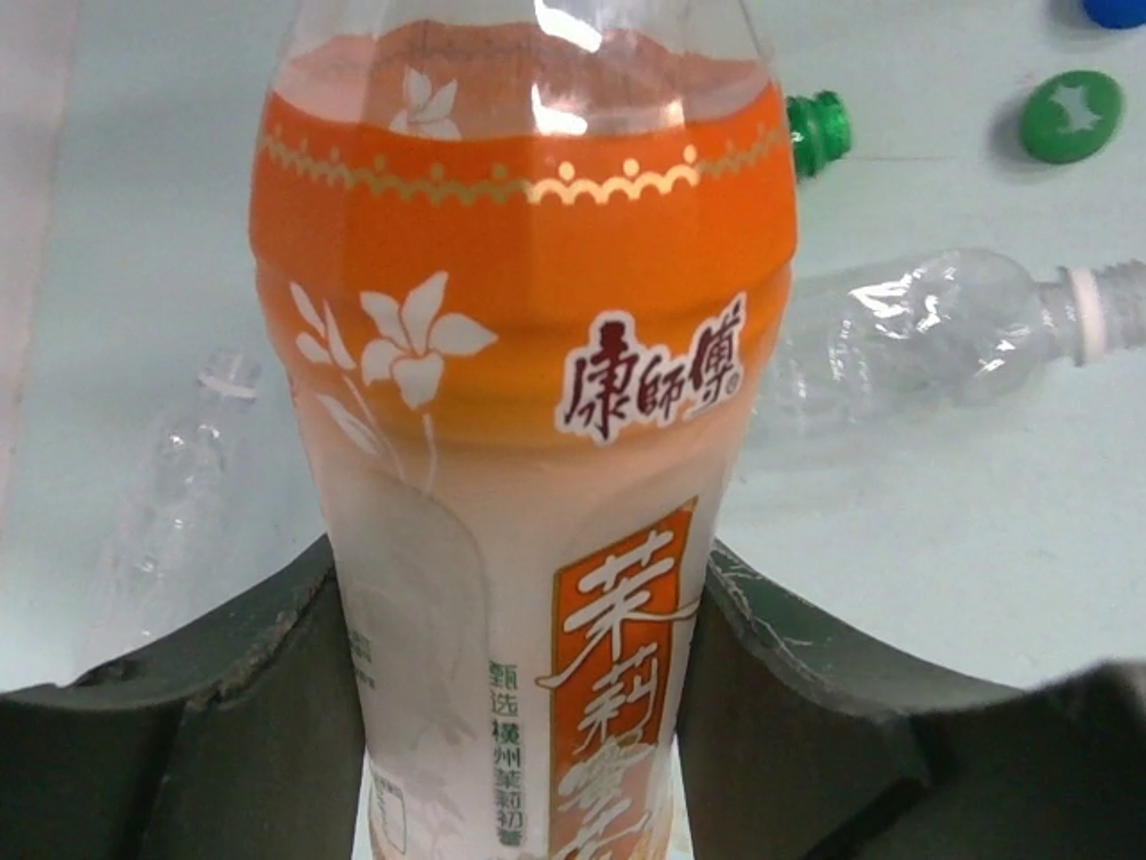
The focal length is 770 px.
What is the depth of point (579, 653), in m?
0.09
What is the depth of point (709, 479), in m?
0.09
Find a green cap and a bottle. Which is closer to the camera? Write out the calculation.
Green cap: pixel (1069, 117), depth ≈ 26.6 cm
Bottle: pixel (521, 189), depth ≈ 6.3 cm
Depths: 6.3 < 26.6
Closer to the camera: bottle
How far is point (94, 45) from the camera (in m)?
0.58
